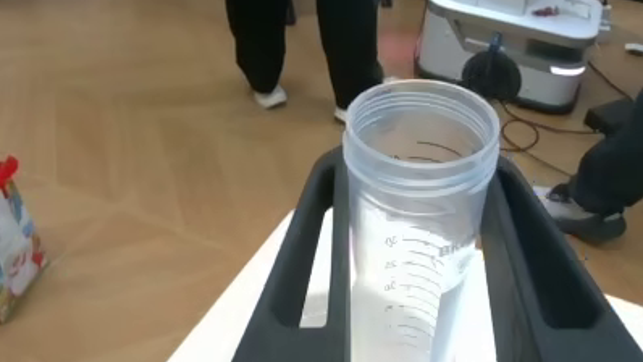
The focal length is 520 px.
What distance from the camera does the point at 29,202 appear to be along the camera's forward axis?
1348 mm

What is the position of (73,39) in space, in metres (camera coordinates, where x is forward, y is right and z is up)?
(2.028, -0.915, 0.525)

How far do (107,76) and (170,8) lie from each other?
22.86 inches

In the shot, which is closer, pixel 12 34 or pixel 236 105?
pixel 236 105

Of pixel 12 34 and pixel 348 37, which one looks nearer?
pixel 348 37

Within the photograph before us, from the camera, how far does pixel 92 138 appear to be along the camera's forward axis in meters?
1.57

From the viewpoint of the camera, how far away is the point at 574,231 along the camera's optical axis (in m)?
1.26

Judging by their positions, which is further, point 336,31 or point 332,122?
point 332,122

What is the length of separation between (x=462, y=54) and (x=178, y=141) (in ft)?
3.17

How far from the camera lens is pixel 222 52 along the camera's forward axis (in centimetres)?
199.0

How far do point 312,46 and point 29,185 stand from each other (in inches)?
43.40

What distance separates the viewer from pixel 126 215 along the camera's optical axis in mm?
1319

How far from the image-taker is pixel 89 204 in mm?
1350

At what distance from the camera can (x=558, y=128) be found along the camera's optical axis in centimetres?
166.1

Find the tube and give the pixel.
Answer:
[417,248]

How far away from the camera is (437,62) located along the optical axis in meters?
1.81

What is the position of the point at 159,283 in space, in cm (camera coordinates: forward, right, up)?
(115.8, -34.6, -22.2)

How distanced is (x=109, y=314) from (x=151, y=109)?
783 millimetres
